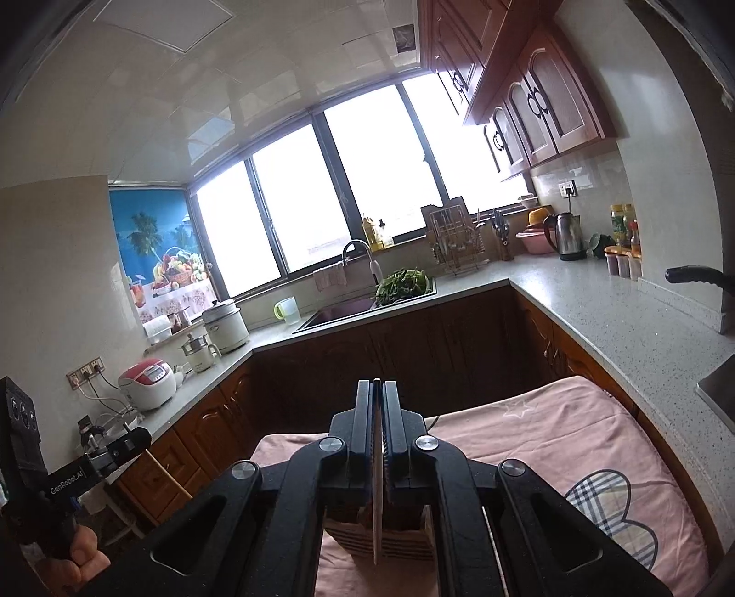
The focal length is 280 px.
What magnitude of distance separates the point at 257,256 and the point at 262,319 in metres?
0.535

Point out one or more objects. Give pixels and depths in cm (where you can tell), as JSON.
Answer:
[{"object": "thin silvery metal utensil", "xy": [376, 496]}, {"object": "rice cooker", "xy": [147, 383], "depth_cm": 95.8}, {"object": "grey counter", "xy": [596, 312], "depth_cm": 59.4}]

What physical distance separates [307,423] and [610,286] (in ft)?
5.585

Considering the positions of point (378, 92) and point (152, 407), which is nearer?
point (152, 407)

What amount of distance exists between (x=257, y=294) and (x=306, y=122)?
140.1cm

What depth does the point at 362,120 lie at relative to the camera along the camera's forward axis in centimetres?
173.3

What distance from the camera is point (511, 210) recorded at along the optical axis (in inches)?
62.90

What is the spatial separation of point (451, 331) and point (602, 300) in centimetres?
75.0

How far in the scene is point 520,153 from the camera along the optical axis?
3.533 ft

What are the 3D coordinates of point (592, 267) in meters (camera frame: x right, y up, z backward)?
(0.904, 0.199, -0.901)

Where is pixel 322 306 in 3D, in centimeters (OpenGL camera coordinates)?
(-35.7, 6.0, -196.3)

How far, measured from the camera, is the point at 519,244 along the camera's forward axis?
1.502 metres

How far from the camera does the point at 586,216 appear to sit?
3.507 feet

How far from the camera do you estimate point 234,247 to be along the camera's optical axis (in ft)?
7.227

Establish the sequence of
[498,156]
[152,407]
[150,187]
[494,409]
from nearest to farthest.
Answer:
[494,409], [152,407], [498,156], [150,187]

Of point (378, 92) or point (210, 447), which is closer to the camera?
point (210, 447)

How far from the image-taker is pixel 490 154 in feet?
4.795

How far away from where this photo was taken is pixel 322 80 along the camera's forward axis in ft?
4.473
